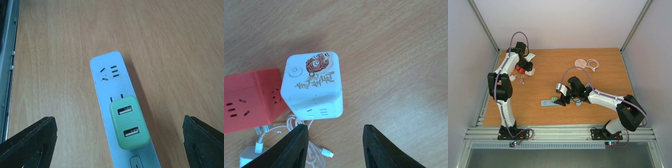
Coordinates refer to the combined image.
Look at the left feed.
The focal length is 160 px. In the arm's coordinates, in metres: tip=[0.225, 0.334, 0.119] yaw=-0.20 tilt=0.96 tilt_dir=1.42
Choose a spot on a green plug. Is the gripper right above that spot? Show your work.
Green plug: at (129, 128)
Where the gripper would land: (122, 133)
Error right in the picture ~ 0.005 m
Error up in the picture ~ 0.003 m
Picture right, in the arm's axes = (cos(yaw), sin(yaw)) = (cos(-0.20), sin(-0.20)) = (0.980, -0.199)
Picture up, in the arm's axes = (-sin(yaw), cos(yaw)) = (0.199, 0.980)
Move = error right * picture right + error up * picture up = 0.005 * (0.980, -0.199) + 0.003 * (0.199, 0.980) = (0.005, 0.002) m
Target = tip + move = (0.225, 0.334) + (0.005, 0.002) = (0.230, 0.336) m
Distance to move = sqrt(0.005**2 + 0.002**2) = 0.005 m
Lined up (within 0.02 m)? 0.005 < 0.02, so yes
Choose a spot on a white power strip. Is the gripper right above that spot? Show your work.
White power strip: at (107, 75)
Where the gripper would land: (122, 133)
Error right in the picture ~ -0.022 m
Error up in the picture ~ 0.073 m
Picture right, in the arm's axes = (cos(yaw), sin(yaw)) = (cos(-0.20), sin(-0.20)) = (0.980, -0.199)
Picture up, in the arm's axes = (-sin(yaw), cos(yaw)) = (0.199, 0.980)
Move = error right * picture right + error up * picture up = -0.022 * (0.980, -0.199) + 0.073 * (0.199, 0.980) = (-0.007, 0.076) m
Target = tip + move = (0.225, 0.334) + (-0.007, 0.076) = (0.218, 0.410) m
Distance to move = sqrt((-0.007)**2 + 0.076**2) = 0.076 m
Lined up (within 0.02 m)? 0.076 >= 0.02, so no
